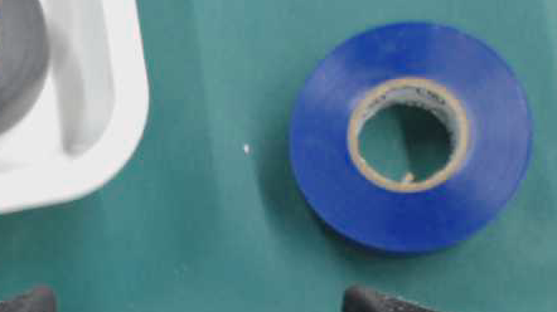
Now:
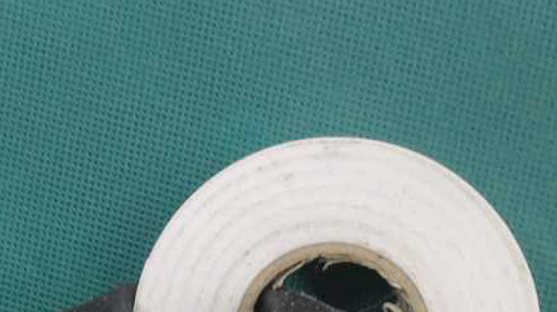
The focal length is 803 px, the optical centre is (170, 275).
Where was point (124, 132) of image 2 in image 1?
out of view
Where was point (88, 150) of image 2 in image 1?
out of view
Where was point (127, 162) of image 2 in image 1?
out of view
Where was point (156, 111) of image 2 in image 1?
out of view
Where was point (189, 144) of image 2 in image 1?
out of view
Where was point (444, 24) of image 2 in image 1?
out of view
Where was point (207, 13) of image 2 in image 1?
out of view
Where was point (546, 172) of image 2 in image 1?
out of view
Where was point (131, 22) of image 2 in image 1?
out of view
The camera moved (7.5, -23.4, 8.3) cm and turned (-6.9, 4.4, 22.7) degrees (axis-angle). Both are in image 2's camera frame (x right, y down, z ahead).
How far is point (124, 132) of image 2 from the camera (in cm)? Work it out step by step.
Match in image 1: out of view, so can't triangulate
Depth by eye ≈ 16.9 cm
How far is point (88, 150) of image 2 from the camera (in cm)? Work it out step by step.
Match in image 1: out of view, so can't triangulate
Depth by eye ≈ 17.0 cm
